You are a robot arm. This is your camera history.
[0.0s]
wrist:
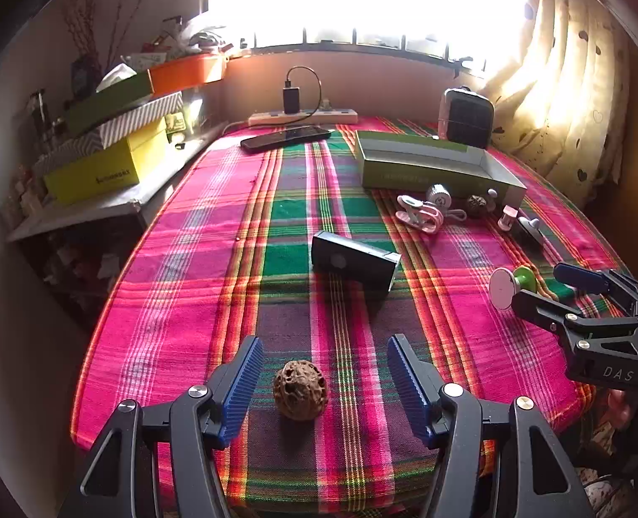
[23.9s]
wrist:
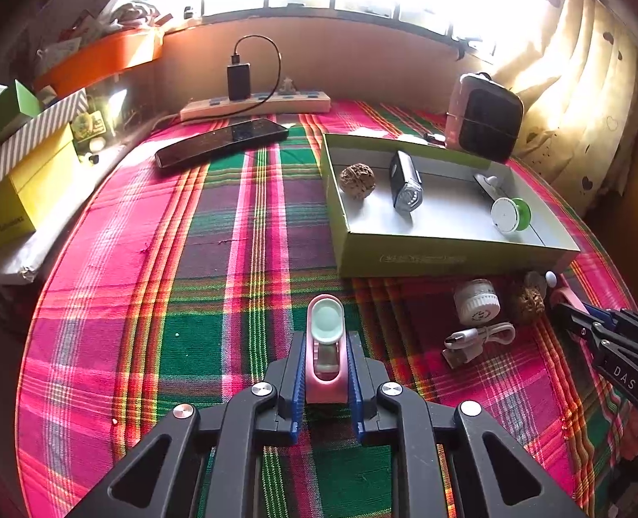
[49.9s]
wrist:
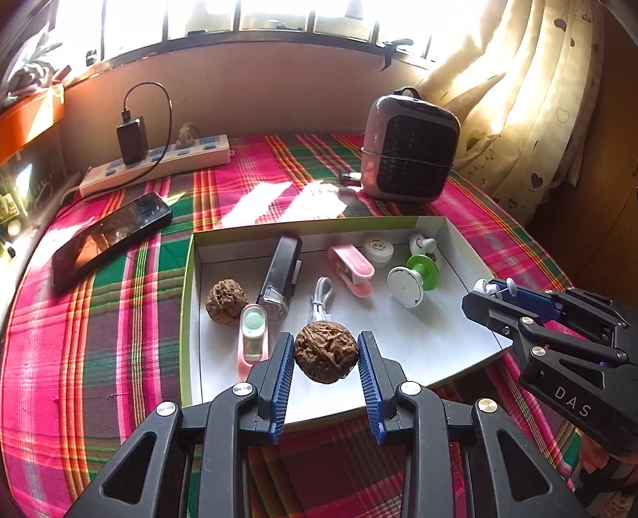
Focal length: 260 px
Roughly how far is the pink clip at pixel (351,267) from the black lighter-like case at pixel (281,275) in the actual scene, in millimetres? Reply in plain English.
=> As the crow flies, the pink clip at pixel (351,267) to the black lighter-like case at pixel (281,275) is 52mm.
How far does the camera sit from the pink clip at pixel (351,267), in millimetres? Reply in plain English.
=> The distance from the camera to the pink clip at pixel (351,267) is 187mm.
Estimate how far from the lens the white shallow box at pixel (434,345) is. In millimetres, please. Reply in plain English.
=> The z-distance from the camera to the white shallow box at pixel (434,345) is 173mm.
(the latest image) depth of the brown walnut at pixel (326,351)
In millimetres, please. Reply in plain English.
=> Looking through the camera, the brown walnut at pixel (326,351) is about 101mm away.
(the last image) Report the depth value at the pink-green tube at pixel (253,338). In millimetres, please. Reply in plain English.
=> The image puts the pink-green tube at pixel (253,338) at a depth of 141mm.
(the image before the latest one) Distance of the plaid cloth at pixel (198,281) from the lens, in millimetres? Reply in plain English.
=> The z-distance from the camera to the plaid cloth at pixel (198,281) is 145mm.
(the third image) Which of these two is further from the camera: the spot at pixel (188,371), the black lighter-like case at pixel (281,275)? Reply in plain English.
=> Comparing the spot at pixel (188,371) with the black lighter-like case at pixel (281,275), the object at greater depth is the black lighter-like case at pixel (281,275).
